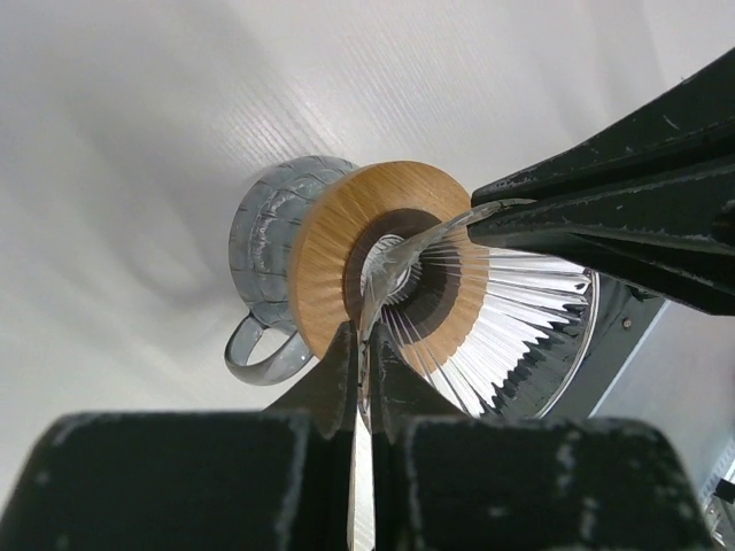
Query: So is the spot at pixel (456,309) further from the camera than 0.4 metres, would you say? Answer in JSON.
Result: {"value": false}
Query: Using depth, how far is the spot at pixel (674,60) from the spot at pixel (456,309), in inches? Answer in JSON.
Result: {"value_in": 17.3}
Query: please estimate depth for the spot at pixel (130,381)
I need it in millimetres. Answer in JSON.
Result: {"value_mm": 243}
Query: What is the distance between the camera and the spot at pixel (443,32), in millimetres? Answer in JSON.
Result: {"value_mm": 307}
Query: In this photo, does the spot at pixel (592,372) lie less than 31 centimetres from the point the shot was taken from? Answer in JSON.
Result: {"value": false}
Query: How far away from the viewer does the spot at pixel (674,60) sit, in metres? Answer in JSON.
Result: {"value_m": 0.449}
